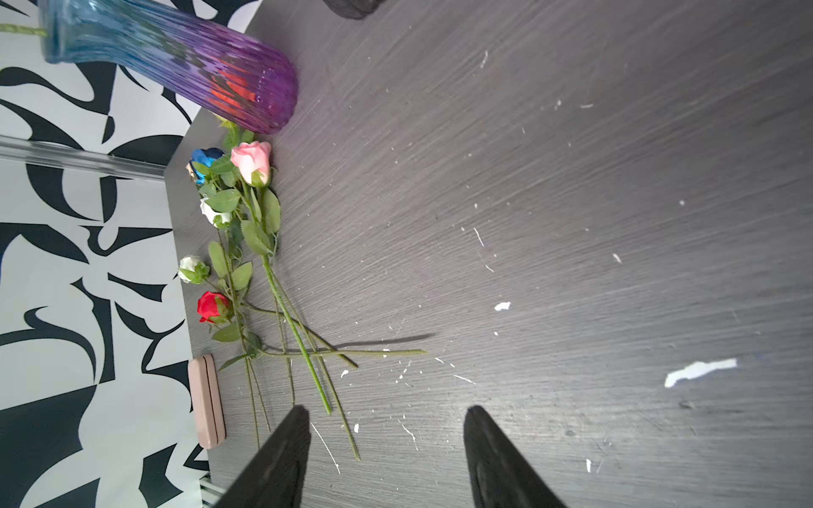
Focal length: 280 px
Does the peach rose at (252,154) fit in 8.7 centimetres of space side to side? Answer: Yes
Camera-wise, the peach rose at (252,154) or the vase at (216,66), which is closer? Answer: The vase is closer to the camera.
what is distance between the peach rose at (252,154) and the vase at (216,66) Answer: Roughly 0.112 metres in a straight line.
